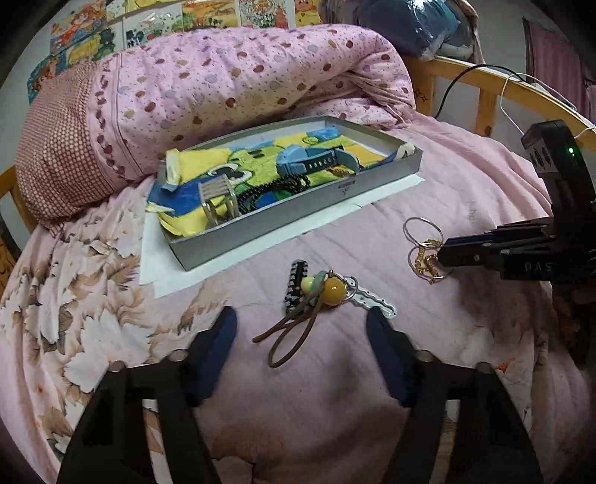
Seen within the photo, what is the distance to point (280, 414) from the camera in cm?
10.4

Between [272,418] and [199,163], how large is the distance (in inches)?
14.53

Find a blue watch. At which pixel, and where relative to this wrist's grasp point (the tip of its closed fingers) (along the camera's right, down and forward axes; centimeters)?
[313, 160], offset (1.6, -13.7, 11.4)

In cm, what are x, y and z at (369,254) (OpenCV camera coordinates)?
(6.1, 0.3, 19.2)

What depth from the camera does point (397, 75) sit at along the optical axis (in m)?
0.371

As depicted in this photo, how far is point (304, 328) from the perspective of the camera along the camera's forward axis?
148 mm

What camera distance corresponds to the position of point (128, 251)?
21.2cm

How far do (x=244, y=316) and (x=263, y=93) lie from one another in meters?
0.356

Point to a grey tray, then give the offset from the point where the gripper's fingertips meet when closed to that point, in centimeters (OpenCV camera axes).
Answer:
(294,204), offset (-0.4, -7.8, 8.1)

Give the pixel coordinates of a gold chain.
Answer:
(427,250)

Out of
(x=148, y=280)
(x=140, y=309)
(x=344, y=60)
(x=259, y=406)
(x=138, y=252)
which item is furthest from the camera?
(x=344, y=60)

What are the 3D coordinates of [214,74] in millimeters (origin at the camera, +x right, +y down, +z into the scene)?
(-139, -288, 271)

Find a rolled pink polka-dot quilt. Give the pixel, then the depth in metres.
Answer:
(242,86), 0.294 metres

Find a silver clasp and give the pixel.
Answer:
[218, 201]

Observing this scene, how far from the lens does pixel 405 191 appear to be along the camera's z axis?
0.263m

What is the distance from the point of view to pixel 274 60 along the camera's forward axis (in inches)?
11.26

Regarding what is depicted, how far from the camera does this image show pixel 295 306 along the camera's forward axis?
15.5 cm

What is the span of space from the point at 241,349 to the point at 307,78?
430 mm

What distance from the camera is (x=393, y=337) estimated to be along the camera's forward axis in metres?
0.089

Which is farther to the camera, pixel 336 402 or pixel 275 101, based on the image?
pixel 275 101

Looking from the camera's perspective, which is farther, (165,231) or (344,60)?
(344,60)

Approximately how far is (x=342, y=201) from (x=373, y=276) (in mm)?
108
